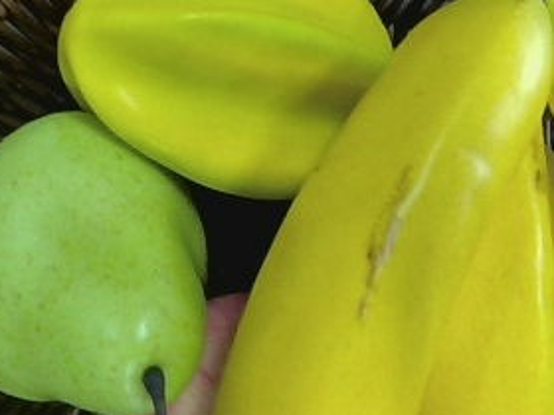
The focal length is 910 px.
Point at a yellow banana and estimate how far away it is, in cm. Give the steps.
Position in the image: (361, 277)
Endpoints: (276, 237), (451, 299)
Size in pixels = sqrt((451 - 276)^2 + (299 - 237)^2) = 186 px
True size ≈ 4.1 cm
Depth = focal length * true size / size in pixels = 910 * 4.1 / 186 = 20.1 cm
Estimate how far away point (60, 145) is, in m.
0.24
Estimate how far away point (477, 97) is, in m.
0.22
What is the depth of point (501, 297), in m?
0.22
